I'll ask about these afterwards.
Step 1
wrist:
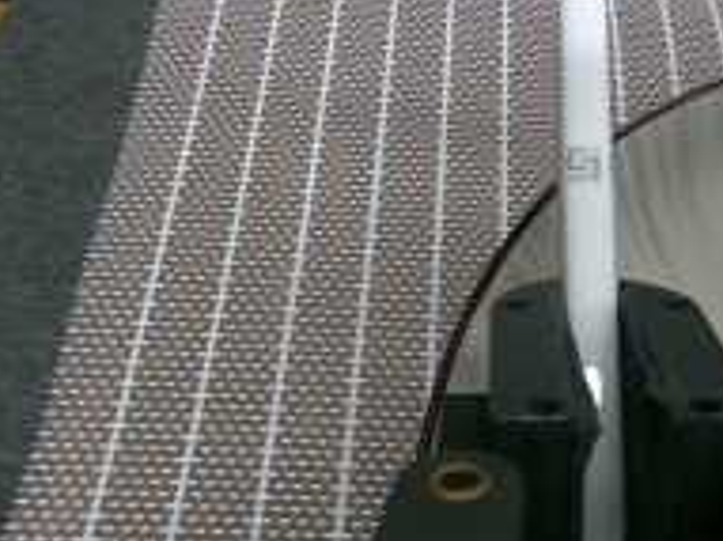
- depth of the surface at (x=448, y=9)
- 195 mm
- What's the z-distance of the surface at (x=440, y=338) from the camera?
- 149 mm
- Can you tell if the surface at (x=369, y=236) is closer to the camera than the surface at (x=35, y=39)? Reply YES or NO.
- YES
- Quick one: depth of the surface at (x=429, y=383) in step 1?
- 145 mm
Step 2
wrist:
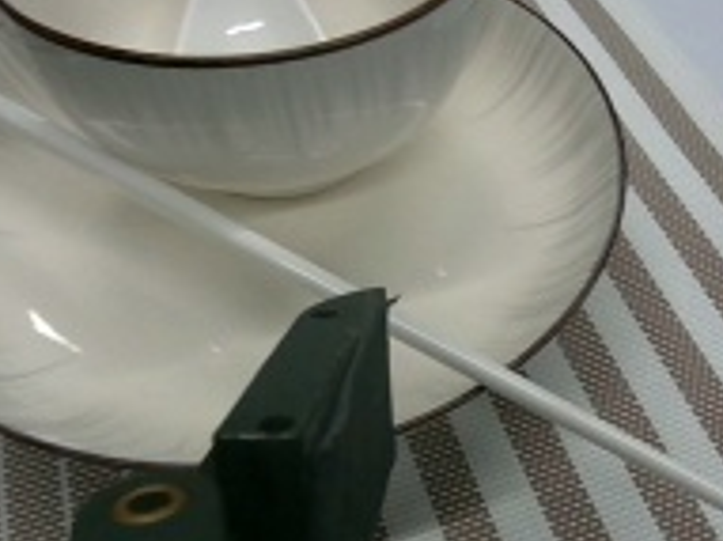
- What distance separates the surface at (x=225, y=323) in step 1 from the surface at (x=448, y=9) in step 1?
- 94 mm
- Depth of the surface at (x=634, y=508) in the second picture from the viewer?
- 176 mm
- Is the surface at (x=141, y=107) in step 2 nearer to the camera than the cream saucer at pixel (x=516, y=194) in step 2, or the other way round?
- the surface at (x=141, y=107) in step 2
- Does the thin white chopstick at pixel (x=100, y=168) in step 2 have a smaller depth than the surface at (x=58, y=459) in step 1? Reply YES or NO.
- NO
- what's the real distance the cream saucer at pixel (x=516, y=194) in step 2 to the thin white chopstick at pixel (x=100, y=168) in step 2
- 104 mm
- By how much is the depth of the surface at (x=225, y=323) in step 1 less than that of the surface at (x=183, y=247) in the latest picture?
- 79 mm
